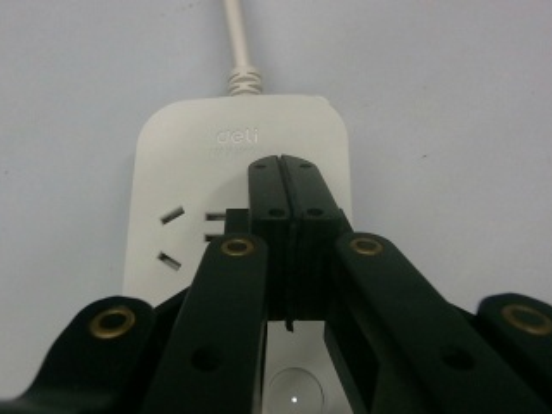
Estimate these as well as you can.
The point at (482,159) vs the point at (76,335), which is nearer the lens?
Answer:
The point at (76,335).
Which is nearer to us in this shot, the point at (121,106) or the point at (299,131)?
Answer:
The point at (299,131) is closer.
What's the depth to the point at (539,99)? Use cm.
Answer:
Its depth is about 14.5 cm.
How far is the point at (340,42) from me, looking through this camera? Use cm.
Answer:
Depth: 15.8 cm.
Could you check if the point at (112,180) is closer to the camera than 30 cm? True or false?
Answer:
True.
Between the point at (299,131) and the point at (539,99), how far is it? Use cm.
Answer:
Looks like 9.6 cm.
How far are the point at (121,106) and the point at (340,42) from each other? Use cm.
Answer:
Around 9.7 cm.
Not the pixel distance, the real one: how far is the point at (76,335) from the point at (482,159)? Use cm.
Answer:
Looks like 14.1 cm.
